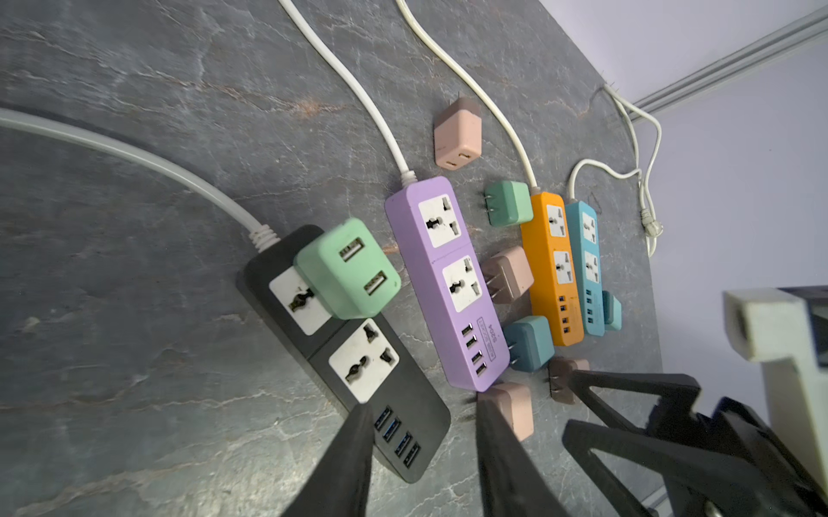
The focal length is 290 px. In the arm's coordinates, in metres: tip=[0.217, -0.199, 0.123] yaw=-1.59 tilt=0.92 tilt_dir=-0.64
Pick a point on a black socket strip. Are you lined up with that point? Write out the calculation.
Black socket strip: at (421, 393)
Where the gripper would land if it went straight down: (323, 385)
Error right in the image ≈ 0.065 m
Error up in the image ≈ -0.011 m
Image right, in the arm's axes = (cos(yaw), sin(yaw)) = (cos(-1.59), sin(-1.59)) = (-0.019, -1.000)
Image up, in the arm's axes = (-sin(yaw), cos(yaw)) = (1.000, -0.019)
Move = error right × image right + error up × image up = 0.065 × (-0.019, -1.000) + (-0.011) × (1.000, -0.019) = (-0.012, -0.065) m
Goal = tip + move = (0.217, -0.199) + (-0.012, -0.065) = (0.205, -0.264) m
Distance to move = √((-0.012)² + (-0.065)²) = 0.066 m
Lined up (within 0.02 m)? 0.066 ≥ 0.02, so no
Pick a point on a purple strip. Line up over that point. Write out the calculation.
Purple strip: at (443, 287)
Where the gripper would land if it went straight down: (323, 385)
Error right in the image ≈ 0.085 m
Error up in the image ≈ 0.057 m
Image right, in the arm's axes = (cos(yaw), sin(yaw)) = (cos(-1.59), sin(-1.59)) = (-0.019, -1.000)
Image up, in the arm's axes = (-sin(yaw), cos(yaw)) = (1.000, -0.019)
Move = error right × image right + error up × image up = 0.085 × (-0.019, -1.000) + 0.057 × (1.000, -0.019) = (0.055, -0.086) m
Goal = tip + move = (0.217, -0.199) + (0.055, -0.086) = (0.272, -0.285) m
Distance to move = √(0.055² + (-0.086)²) = 0.102 m
Lined up to begin with (within 0.02 m)? 0.102 ≥ 0.02, so no
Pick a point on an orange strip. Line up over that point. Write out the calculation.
Orange strip: at (551, 268)
Where the gripper would land if it went straight down: (323, 385)
Error right in the image ≈ 0.235 m
Error up in the image ≈ 0.087 m
Image right, in the arm's axes = (cos(yaw), sin(yaw)) = (cos(-1.59), sin(-1.59)) = (-0.019, -1.000)
Image up, in the arm's axes = (-sin(yaw), cos(yaw)) = (1.000, -0.019)
Move = error right × image right + error up × image up = 0.235 × (-0.019, -1.000) + 0.087 × (1.000, -0.019) = (0.083, -0.237) m
Goal = tip + move = (0.217, -0.199) + (0.083, -0.237) = (0.300, -0.436) m
Distance to move = √(0.083² + (-0.237)²) = 0.251 m
Lined up to begin with (within 0.02 m)? 0.251 ≥ 0.02, so no
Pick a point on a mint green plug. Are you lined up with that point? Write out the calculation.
Mint green plug: at (347, 268)
Where the gripper would land if it went straight down: (323, 385)
Error right in the image ≈ -0.011 m (measured in the arm's xy plane; from this camera angle, the point appears right of the landing spot)
Error up in the image ≈ 0.052 m
Image right, in the arm's axes = (cos(yaw), sin(yaw)) = (cos(-1.59), sin(-1.59)) = (-0.019, -1.000)
Image up, in the arm's axes = (-sin(yaw), cos(yaw)) = (1.000, -0.019)
Move = error right × image right + error up × image up = -0.011 × (-0.019, -1.000) + 0.052 × (1.000, -0.019) = (0.052, 0.010) m
Goal = tip + move = (0.217, -0.199) + (0.052, 0.010) = (0.269, -0.189) m
Distance to move = √(0.052² + 0.010²) = 0.053 m
Lined up (within 0.02 m)? 0.053 ≥ 0.02, so no
